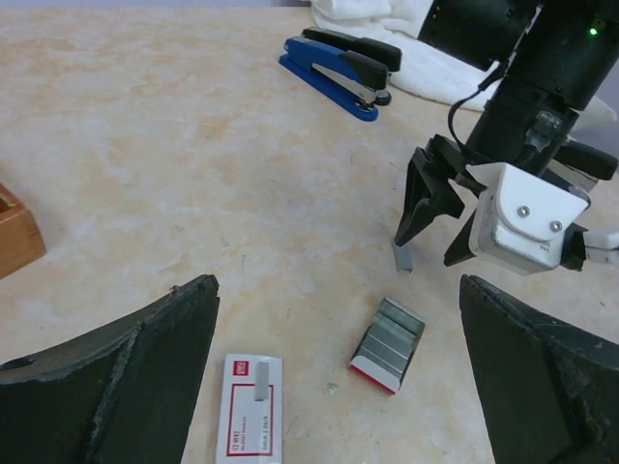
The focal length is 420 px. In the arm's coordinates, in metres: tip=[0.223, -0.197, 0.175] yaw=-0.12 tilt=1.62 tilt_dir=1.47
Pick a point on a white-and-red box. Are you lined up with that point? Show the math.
White-and-red box: pixel (250, 437)
Spot straight below the gripper: (273, 425)
Gap right in the image ~ -0.013 m
Gap up in the image ~ -0.008 m
Image right, in the arm's axes = (cos(yaw), sin(yaw)) = (cos(-0.12), sin(-0.12)) = (0.993, -0.120)
Image up, in the arm's axes = (-sin(yaw), cos(yaw)) = (0.120, 0.993)
Move = gap right * image right + gap up * image up = -0.013 * (0.993, -0.120) + (-0.008) * (0.120, 0.993) = (-0.014, -0.006) m
Target = tip + move = (0.223, -0.197) + (-0.014, -0.006) = (0.209, -0.203) m
Length of the move = sqrt((-0.014)**2 + (-0.006)**2) = 0.015 m
Lined up (within 0.02 m)? 0.015 < 0.02, so yes
